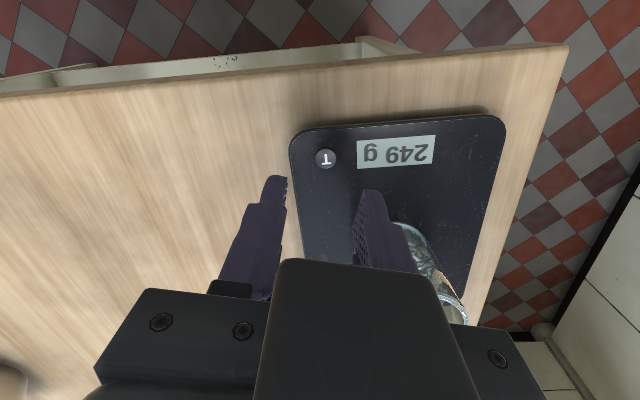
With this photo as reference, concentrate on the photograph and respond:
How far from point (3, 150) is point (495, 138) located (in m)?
0.411

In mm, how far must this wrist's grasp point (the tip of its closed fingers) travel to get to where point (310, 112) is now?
100

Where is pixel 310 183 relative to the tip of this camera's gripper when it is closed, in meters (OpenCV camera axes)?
(-0.009, -0.016, 0.083)

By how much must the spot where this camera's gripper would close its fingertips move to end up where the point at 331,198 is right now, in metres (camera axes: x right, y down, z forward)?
(0.009, -0.003, 0.091)

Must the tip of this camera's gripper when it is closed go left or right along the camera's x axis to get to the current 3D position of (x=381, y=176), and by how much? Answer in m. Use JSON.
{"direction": "right", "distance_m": 0.050}

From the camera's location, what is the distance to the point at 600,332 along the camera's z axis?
1333mm

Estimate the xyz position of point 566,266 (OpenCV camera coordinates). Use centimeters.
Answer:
(129.0, 34.8, 149.1)

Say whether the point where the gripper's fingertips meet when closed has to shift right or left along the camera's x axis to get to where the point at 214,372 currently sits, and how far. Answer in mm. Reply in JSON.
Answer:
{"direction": "left", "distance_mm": 22}

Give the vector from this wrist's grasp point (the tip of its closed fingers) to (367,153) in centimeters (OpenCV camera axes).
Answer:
(3.7, -3.9, 6.8)

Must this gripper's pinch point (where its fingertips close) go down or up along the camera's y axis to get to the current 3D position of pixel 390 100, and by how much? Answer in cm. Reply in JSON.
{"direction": "up", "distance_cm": 8.0}

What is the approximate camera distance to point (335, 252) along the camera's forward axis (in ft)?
0.928

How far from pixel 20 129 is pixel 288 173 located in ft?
0.738

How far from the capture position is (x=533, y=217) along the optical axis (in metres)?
1.327

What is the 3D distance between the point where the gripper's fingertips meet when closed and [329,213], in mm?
100

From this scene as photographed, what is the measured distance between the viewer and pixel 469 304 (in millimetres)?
350

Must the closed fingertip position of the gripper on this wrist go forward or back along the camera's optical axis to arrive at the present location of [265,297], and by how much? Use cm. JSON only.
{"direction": "back", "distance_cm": 7.0}

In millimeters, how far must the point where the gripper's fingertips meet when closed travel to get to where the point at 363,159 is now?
86

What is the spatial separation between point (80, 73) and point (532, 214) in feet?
5.915

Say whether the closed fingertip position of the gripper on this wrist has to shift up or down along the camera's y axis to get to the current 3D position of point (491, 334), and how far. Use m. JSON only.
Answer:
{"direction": "down", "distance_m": 0.033}

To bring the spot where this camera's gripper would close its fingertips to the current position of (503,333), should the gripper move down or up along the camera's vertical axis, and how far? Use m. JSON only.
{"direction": "down", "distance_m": 0.033}
